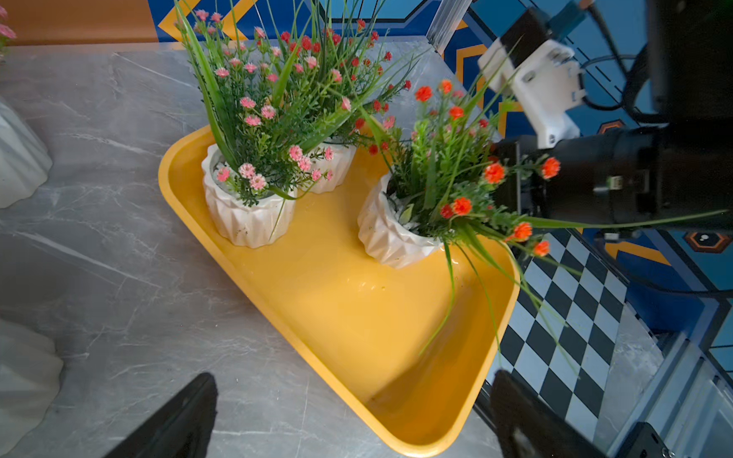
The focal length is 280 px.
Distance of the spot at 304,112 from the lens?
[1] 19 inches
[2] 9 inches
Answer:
2
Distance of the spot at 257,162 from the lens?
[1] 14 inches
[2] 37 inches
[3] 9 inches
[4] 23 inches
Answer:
3
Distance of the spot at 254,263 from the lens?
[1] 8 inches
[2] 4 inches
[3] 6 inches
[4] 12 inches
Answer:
4
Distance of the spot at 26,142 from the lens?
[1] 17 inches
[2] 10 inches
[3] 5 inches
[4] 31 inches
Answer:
2
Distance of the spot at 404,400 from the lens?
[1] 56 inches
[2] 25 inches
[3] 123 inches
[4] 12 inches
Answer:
4
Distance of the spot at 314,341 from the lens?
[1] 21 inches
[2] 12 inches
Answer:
2
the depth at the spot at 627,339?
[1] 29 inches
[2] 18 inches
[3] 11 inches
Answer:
2
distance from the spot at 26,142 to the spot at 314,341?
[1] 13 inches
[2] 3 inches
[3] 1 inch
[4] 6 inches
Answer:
1
